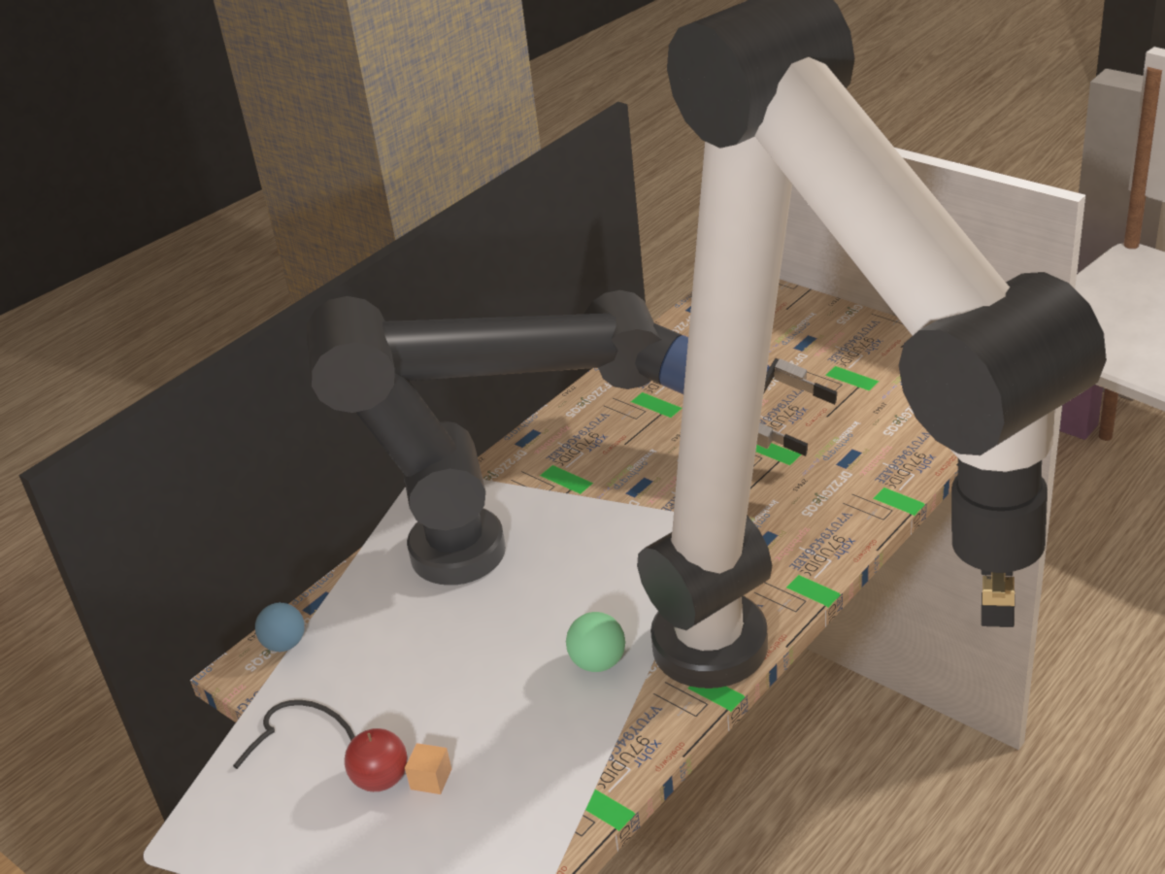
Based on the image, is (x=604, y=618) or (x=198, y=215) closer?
(x=604, y=618)

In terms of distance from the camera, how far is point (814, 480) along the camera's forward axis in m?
1.918

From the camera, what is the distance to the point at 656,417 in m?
2.059

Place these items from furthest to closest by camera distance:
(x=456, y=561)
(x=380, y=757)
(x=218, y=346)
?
(x=218, y=346)
(x=456, y=561)
(x=380, y=757)

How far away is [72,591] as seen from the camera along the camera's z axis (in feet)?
6.002

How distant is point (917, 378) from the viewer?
1.092 metres

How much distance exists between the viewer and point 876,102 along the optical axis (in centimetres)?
450.1

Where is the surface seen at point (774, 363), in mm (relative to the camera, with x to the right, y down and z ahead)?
(243, -93, 1907)

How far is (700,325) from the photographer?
1.346 m

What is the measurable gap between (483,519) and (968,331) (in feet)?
3.048

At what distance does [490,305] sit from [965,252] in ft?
4.075

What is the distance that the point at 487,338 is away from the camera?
1.764 metres

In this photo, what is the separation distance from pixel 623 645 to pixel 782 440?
358mm

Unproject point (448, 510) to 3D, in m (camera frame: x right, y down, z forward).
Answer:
(-0.158, 0.086, 1.767)

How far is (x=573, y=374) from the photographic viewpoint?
8.124 ft

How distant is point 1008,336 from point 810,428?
96.3 centimetres

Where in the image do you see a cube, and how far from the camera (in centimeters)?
[428, 768], 155.8 centimeters

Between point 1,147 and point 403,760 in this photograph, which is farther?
point 1,147
